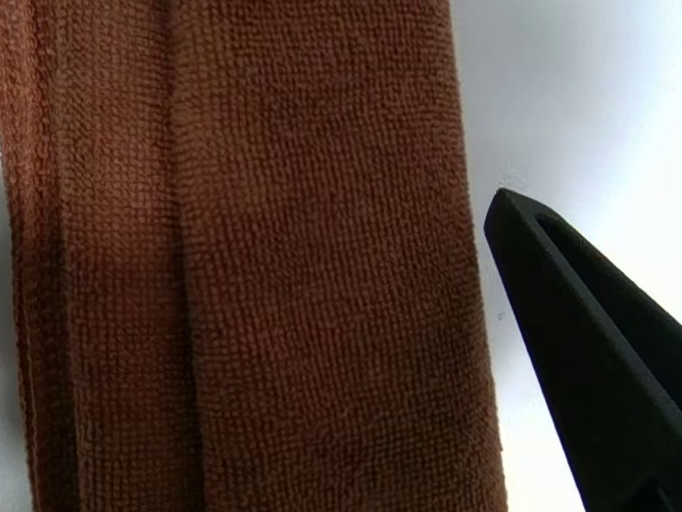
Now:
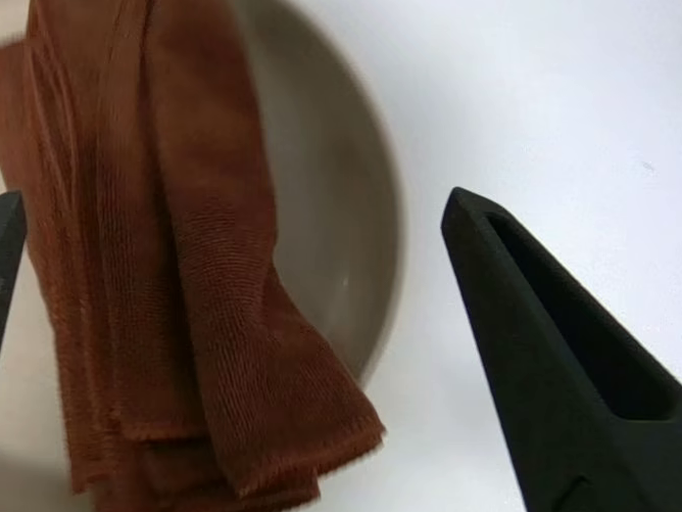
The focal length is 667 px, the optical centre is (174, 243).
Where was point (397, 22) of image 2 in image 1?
out of view
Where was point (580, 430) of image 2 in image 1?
on the gripper
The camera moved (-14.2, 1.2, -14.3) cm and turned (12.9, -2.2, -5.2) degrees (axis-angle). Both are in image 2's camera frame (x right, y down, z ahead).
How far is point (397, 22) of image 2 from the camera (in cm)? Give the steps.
Match in image 1: out of view, so can't triangulate
Depth by eye ~ 31.4 cm
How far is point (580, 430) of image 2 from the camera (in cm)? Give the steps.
Match in image 1: it moves with the camera, so can't triangulate
Depth by eye ~ 8.4 cm
